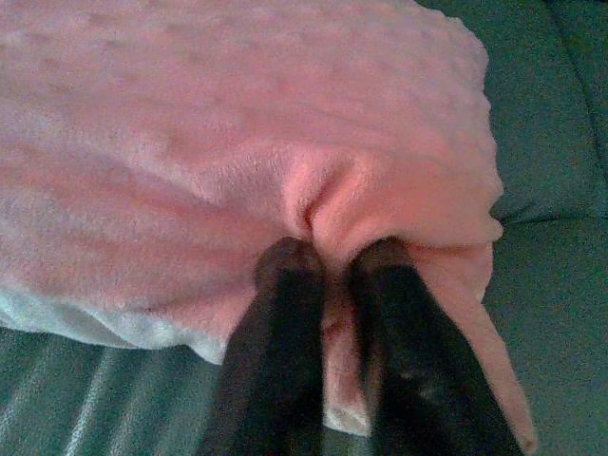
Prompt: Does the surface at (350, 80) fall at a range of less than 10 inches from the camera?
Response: Yes.

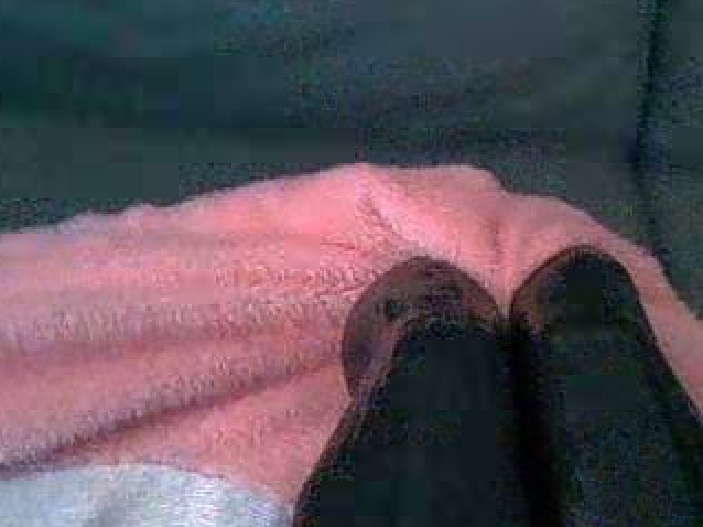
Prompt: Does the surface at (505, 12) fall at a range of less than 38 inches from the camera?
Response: Yes.

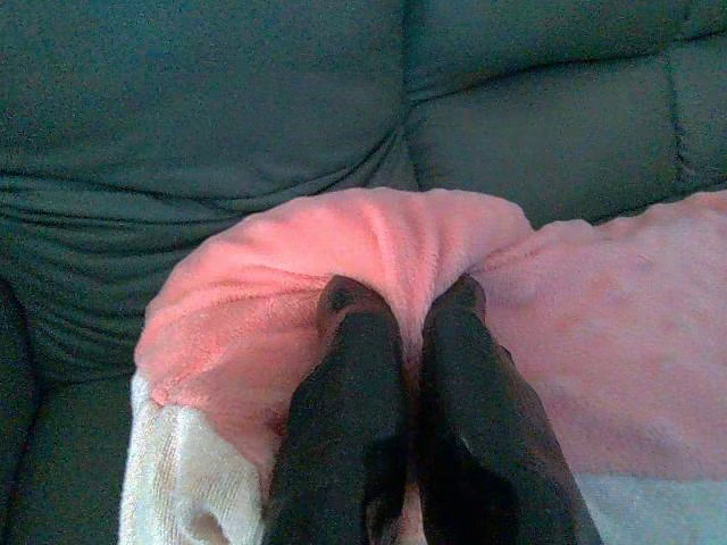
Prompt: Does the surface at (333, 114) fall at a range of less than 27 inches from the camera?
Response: Yes.

